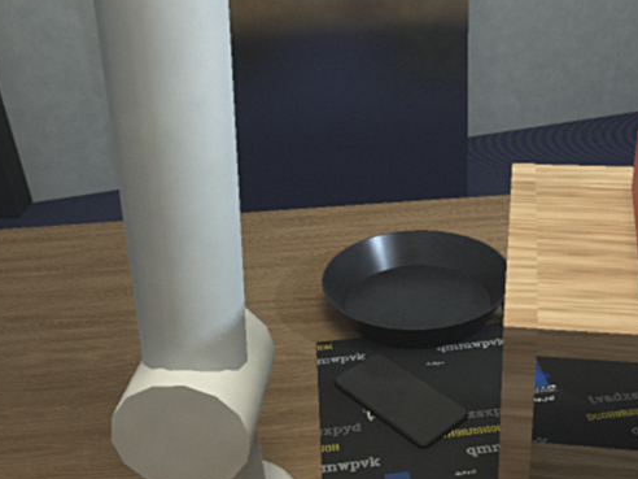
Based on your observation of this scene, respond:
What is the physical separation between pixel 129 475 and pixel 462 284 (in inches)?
18.33

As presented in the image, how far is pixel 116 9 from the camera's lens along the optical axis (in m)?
0.403

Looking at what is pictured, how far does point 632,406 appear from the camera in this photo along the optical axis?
724mm

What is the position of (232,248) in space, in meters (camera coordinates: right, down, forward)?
(-0.056, 0.006, 0.490)

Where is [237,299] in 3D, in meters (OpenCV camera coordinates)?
(-0.055, 0.041, 0.512)

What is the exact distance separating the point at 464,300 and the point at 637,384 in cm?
24.1

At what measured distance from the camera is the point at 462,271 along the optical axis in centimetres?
98.1

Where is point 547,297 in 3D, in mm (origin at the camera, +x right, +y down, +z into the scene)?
(124, 32, 386)

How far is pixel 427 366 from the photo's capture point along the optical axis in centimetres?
81.8

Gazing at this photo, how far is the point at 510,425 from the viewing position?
39.6cm

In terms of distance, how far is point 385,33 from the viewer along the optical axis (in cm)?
185.8

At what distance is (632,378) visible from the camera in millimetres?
762

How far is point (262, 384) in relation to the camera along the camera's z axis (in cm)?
56.0

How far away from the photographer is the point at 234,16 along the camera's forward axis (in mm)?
1851
